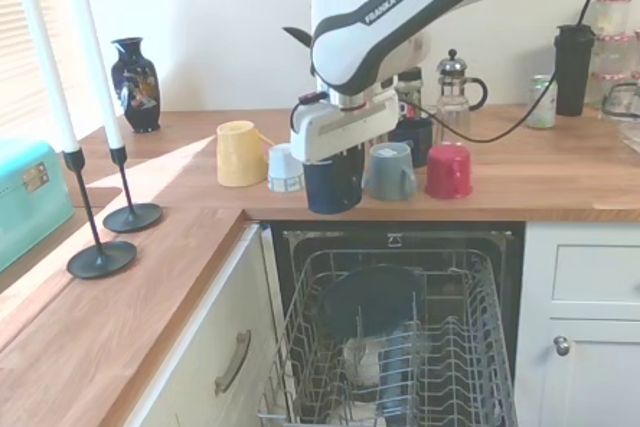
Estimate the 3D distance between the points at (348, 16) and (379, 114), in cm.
26.2
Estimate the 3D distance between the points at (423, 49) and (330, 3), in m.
0.141
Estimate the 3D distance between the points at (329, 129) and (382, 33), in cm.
23.1
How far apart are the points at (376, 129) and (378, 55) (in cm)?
26.1
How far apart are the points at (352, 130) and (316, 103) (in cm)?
8.0
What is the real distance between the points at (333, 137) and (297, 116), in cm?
7.1
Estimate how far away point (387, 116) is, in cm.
92.5
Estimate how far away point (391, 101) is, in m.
0.919
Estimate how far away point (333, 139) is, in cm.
86.3
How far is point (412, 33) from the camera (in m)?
0.642
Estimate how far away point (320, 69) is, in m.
0.712
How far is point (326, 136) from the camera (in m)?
0.852
